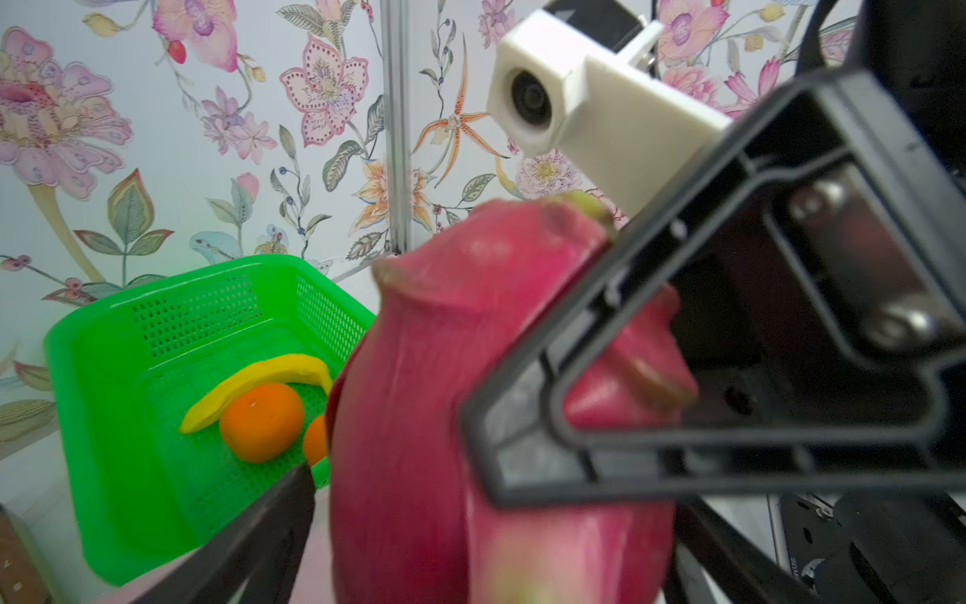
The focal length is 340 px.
If I crop the image to keep only what lies left of the gripper, will the curved yellow banana located at (290, 368) still be in the crop? -> yes
Suppose the lens is sharp at the distance of the dragon fruit located at (407, 399). Is the curved yellow banana located at (290, 368) blurry from being behind the focus or in front of the focus? -> behind the focus
